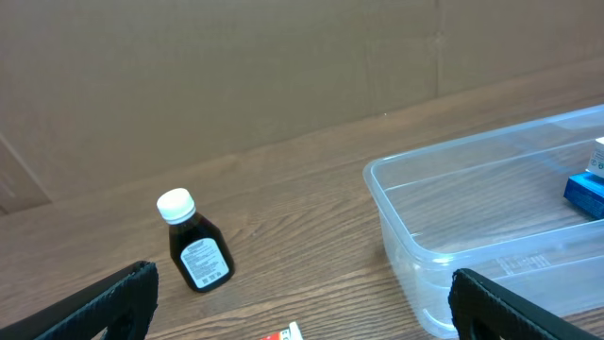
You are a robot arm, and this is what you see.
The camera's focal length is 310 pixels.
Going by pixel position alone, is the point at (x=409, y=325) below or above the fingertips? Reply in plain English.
The point at (x=409, y=325) appears below the fingertips in the 2D image.

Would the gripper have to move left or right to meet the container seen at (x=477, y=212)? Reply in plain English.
Right.

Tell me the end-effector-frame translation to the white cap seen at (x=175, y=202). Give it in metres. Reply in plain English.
You'd move 0.12 meters left, 0.07 meters down and 0.16 meters forward.

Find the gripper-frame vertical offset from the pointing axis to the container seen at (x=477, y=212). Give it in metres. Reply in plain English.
In the gripper's frame, the vertical correction needed to align with the container seen at (x=477, y=212) is 0.12 meters down.

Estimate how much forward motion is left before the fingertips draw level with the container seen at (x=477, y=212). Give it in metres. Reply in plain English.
About 0.21 meters along the axis.

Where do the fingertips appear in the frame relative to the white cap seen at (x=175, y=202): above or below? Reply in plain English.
The fingertips appear below the white cap seen at (x=175, y=202) in the frame.

